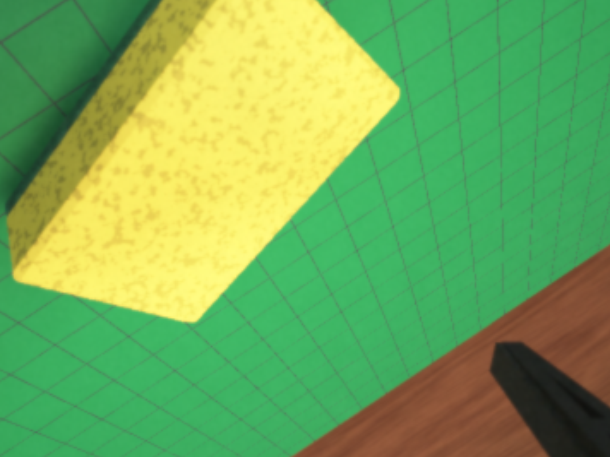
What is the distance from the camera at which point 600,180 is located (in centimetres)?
34.9

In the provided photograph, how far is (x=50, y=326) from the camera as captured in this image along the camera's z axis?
0.192 metres

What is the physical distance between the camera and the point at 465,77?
0.219 m

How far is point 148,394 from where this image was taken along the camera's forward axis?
0.257 m

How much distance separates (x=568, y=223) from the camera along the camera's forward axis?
1.209ft

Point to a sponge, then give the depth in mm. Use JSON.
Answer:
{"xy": [196, 136], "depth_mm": 128}

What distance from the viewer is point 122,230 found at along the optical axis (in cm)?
13.6

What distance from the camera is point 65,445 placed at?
0.823ft

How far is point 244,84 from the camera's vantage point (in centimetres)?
12.5

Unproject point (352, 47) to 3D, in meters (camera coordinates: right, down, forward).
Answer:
(0.012, -0.049, 0.135)

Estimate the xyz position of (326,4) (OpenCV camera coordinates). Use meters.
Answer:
(0.006, -0.073, 0.161)
